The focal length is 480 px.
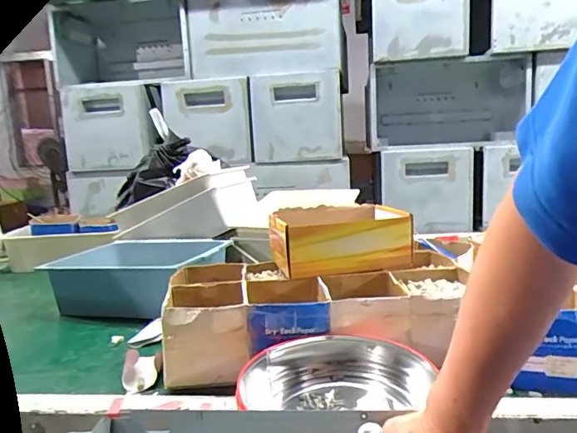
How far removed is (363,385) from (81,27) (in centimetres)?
193.7

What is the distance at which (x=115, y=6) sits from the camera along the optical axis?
2006 millimetres

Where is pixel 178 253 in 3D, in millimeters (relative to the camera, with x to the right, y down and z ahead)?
(-269, 90, 1180)

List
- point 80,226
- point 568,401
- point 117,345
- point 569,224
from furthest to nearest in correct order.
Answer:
point 80,226
point 117,345
point 568,401
point 569,224

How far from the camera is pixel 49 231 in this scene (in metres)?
1.50

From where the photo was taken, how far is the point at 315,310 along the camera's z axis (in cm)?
70.2

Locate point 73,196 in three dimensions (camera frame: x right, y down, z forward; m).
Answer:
(-0.846, -0.080, 1.900)

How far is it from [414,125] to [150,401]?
1517 millimetres

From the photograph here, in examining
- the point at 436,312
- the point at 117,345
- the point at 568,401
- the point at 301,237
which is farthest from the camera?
the point at 117,345

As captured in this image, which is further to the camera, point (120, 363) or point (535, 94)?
point (535, 94)

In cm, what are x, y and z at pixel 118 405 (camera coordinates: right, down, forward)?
(-23.5, 26.0, 66.7)

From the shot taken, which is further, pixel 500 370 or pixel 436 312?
pixel 436 312

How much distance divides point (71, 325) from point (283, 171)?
0.89 m

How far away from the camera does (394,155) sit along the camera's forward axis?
1.68 meters

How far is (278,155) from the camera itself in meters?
1.76

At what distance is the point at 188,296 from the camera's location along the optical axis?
32.14 inches

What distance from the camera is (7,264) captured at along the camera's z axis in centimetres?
147.0

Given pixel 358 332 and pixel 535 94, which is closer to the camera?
pixel 358 332

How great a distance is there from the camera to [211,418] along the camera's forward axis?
445mm

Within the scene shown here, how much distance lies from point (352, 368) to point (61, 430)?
411 millimetres

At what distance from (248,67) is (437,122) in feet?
2.49

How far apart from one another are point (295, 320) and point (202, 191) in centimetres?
62.1

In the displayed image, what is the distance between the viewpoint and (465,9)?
5.147 ft
